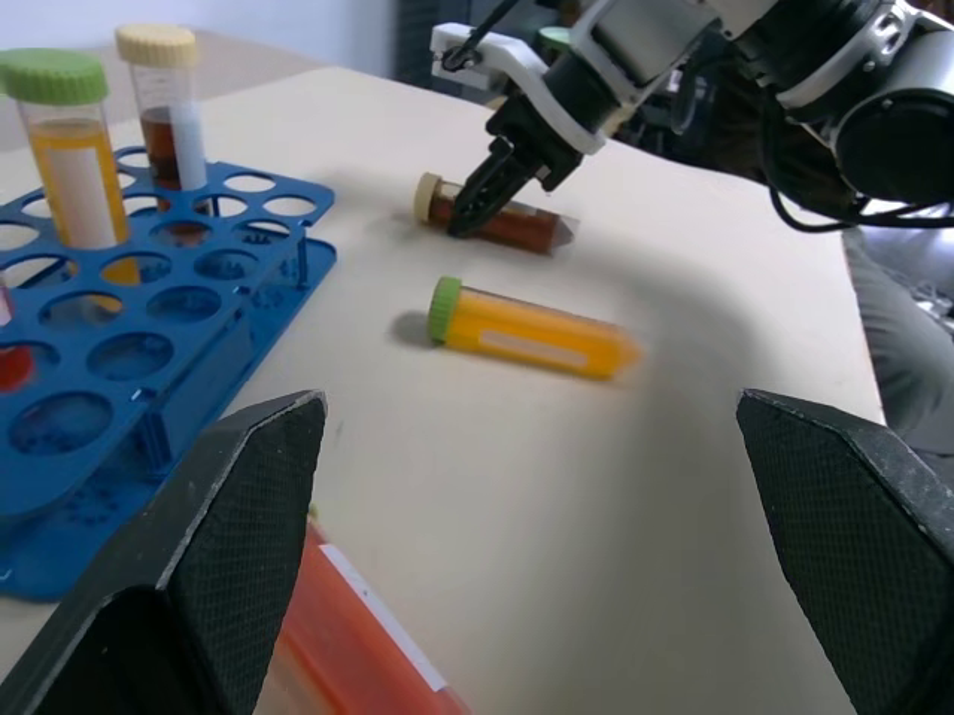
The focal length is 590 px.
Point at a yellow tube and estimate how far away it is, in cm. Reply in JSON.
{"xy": [471, 321], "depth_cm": 29.7}
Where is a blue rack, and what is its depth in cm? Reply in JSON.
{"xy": [140, 364], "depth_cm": 21.4}
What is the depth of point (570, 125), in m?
0.342
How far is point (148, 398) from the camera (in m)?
0.196
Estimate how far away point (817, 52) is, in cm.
28.4
